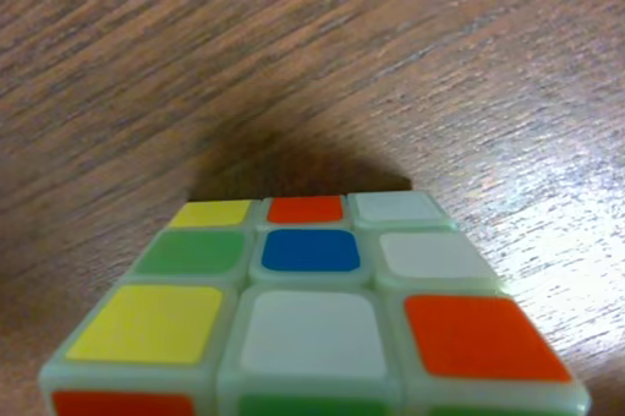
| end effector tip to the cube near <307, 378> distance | 5.1cm |
